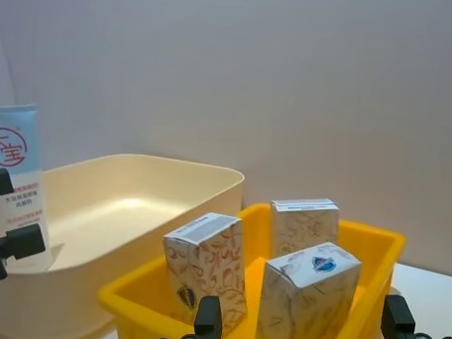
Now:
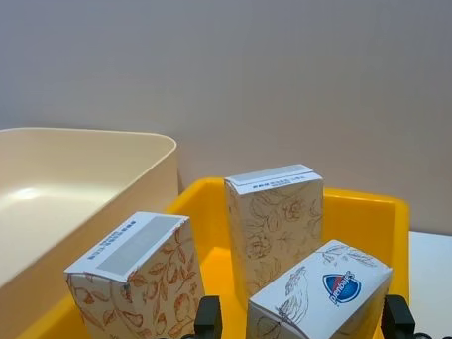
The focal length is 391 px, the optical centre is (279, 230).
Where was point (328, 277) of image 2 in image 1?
[316, 258]
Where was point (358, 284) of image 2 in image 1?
[334, 265]
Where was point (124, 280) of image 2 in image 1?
[197, 244]
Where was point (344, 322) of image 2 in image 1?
[318, 281]
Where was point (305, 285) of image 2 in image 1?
[301, 260]
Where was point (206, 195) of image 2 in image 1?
[259, 215]
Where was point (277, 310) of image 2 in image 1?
[279, 268]
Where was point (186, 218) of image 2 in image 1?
[240, 219]
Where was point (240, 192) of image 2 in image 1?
[278, 210]
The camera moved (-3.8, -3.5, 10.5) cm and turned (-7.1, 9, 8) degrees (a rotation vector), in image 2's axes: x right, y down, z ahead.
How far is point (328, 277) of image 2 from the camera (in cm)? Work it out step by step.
Same point in image 1: (316, 258)
Lens distortion: small
Without the rotation = (316, 258) rotated by (7.1, -9, -8) degrees = (255, 208)
Disparity in x = 255 - 328 = -73 px
Pixels from centre = 255 - 279 = -24 px
Depth = (focal length * move right - pixels from centre * move ahead) / disparity = (391 * (-3.8) - (-24) * 10.5) / (-73) = (-1485.8 - (-252)) / (-73) = -1233.8 / (-73) = 16.9 cm
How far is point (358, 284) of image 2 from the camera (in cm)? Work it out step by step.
Same point in image 1: (334, 265)
Lens distortion: small
Without the rotation = (334, 265) rotated by (7.1, -9, -8) degrees = (273, 213)
Disparity in x = 273 - 358 = -85 px
Pixels from centre = 273 - 279 = -6 px
Depth = (focal length * move right - pixels from centre * move ahead) / disparity = (391 * (-3.8) - (-6) * 10.5) / (-85) = (-1485.8 - (-63)) / (-85) = -1422.8 / (-85) = 16.7 cm
